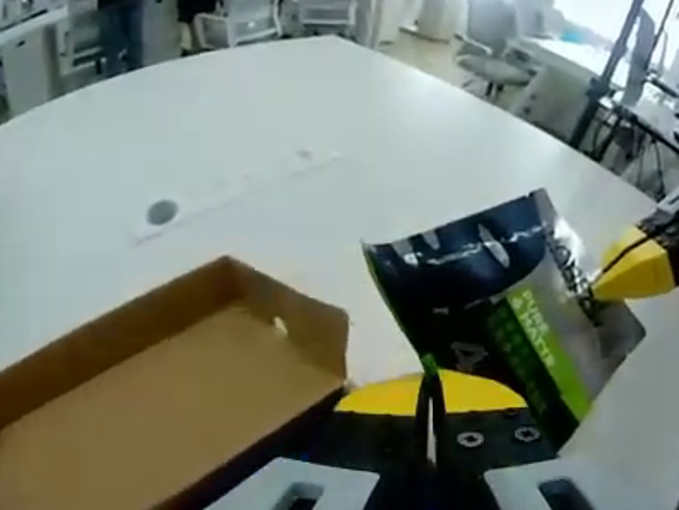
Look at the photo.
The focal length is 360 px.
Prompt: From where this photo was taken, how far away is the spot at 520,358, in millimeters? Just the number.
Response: 157

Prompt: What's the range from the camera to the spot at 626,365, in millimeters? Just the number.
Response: 273

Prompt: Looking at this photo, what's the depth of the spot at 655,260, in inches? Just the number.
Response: 5.2

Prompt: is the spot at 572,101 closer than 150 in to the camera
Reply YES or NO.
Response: YES.

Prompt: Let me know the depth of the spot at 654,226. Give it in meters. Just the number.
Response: 0.150

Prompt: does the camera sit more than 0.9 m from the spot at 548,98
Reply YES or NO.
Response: YES.

